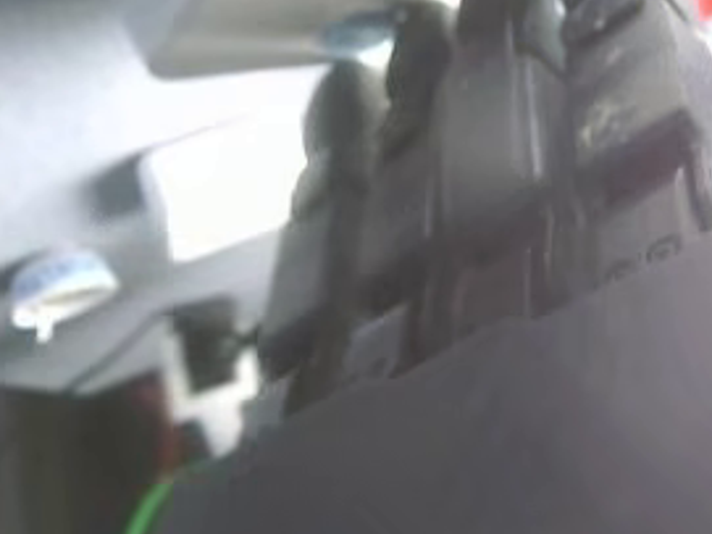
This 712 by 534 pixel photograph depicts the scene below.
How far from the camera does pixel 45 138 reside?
24.2 centimetres

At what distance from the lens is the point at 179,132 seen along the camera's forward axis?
0.281 metres

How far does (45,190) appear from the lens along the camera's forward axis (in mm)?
279

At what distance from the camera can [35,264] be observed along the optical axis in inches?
13.10
